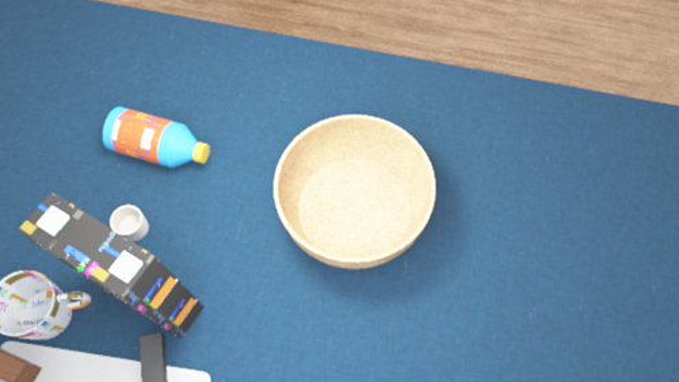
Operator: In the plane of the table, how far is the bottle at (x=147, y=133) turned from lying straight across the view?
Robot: 18 degrees
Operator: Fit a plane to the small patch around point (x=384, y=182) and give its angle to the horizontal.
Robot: 0 degrees
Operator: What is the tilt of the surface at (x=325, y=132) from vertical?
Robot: 6 degrees
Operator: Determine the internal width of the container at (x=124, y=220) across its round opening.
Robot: 4.2cm
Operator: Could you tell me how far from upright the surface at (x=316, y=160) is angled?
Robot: 26 degrees
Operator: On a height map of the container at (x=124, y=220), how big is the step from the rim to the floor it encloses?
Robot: 3.0cm
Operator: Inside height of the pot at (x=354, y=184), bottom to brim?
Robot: 8.8cm
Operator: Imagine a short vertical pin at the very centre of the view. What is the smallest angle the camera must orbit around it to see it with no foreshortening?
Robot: 66 degrees
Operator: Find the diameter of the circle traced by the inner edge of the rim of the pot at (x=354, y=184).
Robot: 21.6cm
